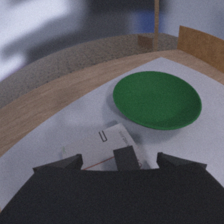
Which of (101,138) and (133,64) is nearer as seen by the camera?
(101,138)

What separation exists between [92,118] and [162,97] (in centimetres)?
14.6

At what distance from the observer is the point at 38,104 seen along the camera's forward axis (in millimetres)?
281

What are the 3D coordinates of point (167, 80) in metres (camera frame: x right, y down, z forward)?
(0.120, -0.070, 0.234)

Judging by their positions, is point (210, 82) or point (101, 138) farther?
point (210, 82)

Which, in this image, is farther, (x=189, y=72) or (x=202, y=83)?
(x=189, y=72)

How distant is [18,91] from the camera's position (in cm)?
192.4

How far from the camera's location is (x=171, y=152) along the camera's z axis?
5.92 inches

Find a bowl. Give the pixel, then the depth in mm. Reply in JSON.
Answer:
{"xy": [157, 100], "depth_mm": 223}

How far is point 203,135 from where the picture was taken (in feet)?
0.517

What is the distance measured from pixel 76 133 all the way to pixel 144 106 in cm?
13.2

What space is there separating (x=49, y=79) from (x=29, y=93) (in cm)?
190.4

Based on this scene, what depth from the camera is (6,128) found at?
0.781 ft

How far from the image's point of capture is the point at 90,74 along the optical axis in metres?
0.350

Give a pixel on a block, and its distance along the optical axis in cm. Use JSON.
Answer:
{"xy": [126, 159], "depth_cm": 11.0}

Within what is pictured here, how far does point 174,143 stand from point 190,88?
0.384 feet

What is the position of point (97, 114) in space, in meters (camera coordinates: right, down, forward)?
(-0.027, 0.005, 0.222)

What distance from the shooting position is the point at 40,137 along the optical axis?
7.88 inches

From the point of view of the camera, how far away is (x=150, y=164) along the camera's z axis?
14.5 cm
